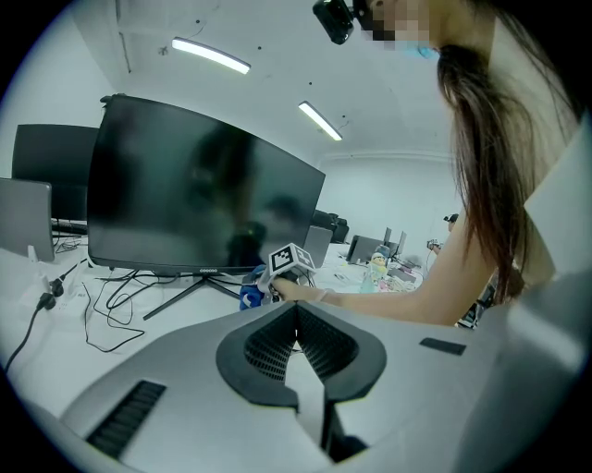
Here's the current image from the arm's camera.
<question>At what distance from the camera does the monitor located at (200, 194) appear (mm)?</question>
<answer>approximately 265 mm</answer>
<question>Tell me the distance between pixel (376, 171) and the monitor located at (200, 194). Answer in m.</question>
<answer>approximately 3.583 m</answer>
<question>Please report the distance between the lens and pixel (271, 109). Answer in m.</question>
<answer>approximately 2.538 m</answer>
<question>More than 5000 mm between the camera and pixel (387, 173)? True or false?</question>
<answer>false</answer>
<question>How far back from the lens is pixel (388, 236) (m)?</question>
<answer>approximately 2.131 m</answer>
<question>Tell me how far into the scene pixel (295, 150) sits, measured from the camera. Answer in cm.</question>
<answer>approximately 347.0 cm</answer>
